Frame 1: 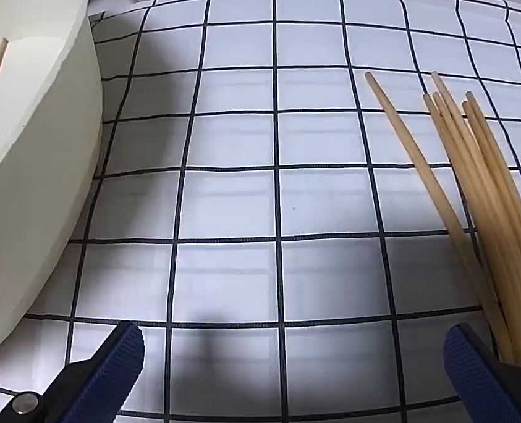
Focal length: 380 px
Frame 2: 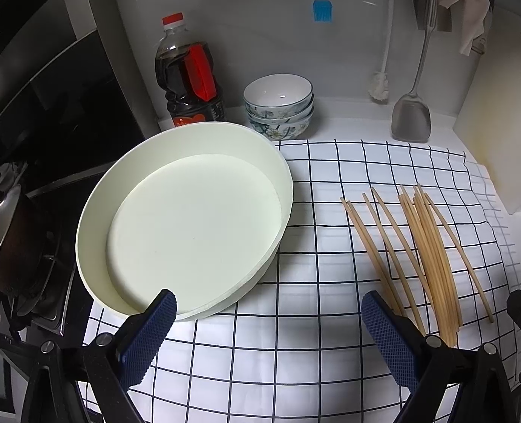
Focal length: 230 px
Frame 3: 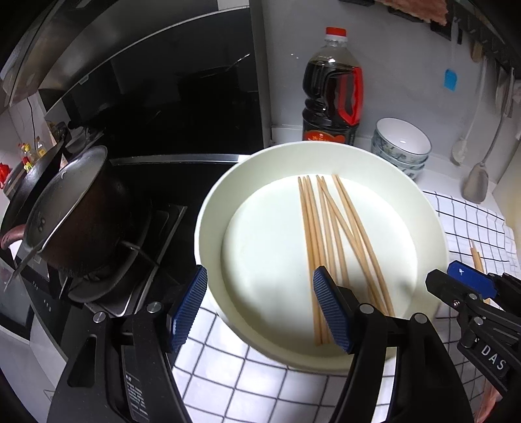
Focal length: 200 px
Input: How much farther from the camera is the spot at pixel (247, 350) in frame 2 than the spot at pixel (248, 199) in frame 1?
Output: 3.5 cm
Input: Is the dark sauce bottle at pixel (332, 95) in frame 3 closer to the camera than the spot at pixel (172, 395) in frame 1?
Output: no
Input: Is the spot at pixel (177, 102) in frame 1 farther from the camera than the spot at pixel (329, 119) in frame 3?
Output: no
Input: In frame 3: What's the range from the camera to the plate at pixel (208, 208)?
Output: 21.7 cm
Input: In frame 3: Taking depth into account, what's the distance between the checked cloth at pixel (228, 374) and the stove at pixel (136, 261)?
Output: 18.6 cm
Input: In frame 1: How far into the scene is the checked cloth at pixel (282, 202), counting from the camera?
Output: 17.9 cm
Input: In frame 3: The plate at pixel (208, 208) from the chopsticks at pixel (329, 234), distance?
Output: 14.9 cm
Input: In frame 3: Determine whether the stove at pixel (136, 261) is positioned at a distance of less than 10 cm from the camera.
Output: no
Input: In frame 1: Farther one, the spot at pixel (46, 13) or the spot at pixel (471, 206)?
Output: the spot at pixel (46, 13)
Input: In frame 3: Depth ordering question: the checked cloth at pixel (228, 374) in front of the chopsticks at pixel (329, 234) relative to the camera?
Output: yes
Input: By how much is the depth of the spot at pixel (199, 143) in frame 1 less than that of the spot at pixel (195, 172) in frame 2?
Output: 15.0 cm
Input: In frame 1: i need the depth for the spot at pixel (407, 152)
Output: 19.0 cm
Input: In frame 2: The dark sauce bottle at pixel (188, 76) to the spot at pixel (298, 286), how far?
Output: 34.2 cm
